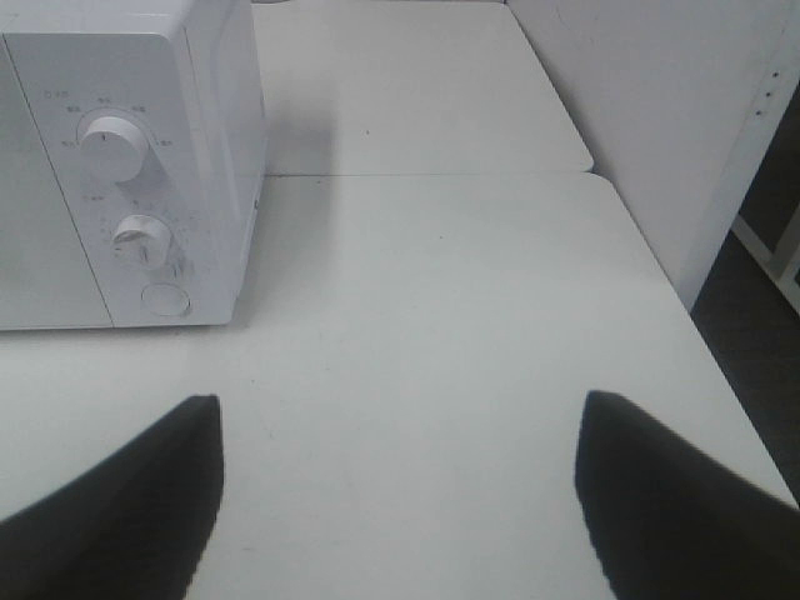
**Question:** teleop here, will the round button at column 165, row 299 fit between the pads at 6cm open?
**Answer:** yes

